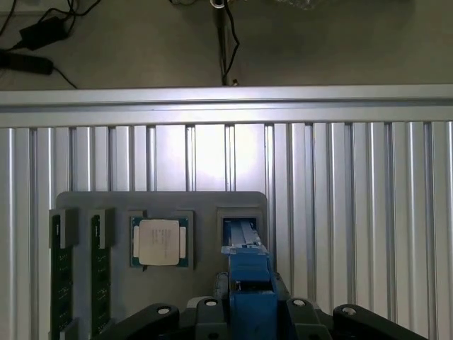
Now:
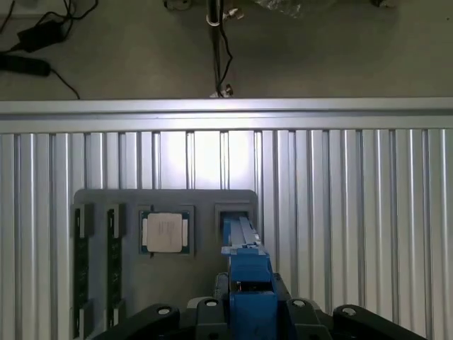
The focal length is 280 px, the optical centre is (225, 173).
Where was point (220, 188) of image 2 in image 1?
[225, 190]
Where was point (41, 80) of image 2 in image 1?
[43, 78]
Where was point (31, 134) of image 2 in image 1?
[10, 128]
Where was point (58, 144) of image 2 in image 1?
[40, 140]
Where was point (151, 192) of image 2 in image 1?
[144, 195]
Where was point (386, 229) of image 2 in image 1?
[420, 239]
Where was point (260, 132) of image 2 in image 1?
[272, 126]
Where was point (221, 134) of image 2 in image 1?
[226, 128]
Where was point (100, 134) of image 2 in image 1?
[87, 128]
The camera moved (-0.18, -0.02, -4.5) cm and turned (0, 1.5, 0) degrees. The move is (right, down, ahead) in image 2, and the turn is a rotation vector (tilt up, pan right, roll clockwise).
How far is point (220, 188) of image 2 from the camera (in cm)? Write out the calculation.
Match in image 1: (225, 190)
Lens distortion: small
Corrected for the turn = (225, 190) rotated by (0, -1.5, 0) degrees = (218, 190)
Shift in x = 218 - 220 = -2 px, too small to triangulate
Depth by eye ~ 32.2 cm
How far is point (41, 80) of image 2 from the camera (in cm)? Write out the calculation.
Match in image 1: (43, 78)
Lens distortion: small
Corrected for the turn = (43, 78) rotated by (0, -1.5, 0) degrees = (32, 76)
Shift in x = 32 - 41 = -9 px, too small to triangulate
Depth by eye ~ 114.8 cm
